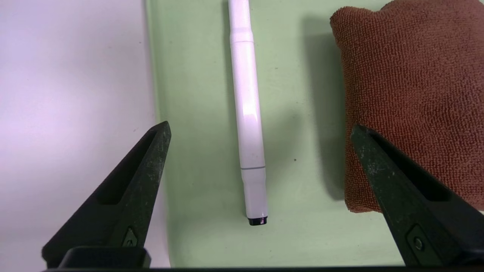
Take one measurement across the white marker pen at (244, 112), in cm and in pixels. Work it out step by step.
Physical span ≈ 1.5 cm
Endpoints: (236, 113), (259, 111)
Span in pixels = √((259 - 236)² + (113 - 111)²) = 23 px
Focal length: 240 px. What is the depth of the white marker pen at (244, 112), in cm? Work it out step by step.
Depth = focal length · physical span / span in pixels = 240 · 1.5 / 23 = 15.7 cm
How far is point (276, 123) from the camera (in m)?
0.167
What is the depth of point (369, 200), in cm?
13.6
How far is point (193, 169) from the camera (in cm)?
16.4
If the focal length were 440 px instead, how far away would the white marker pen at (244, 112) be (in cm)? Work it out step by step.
Depth = focal length · physical span / span in pixels = 440 · 1.5 / 23 = 28.7 cm
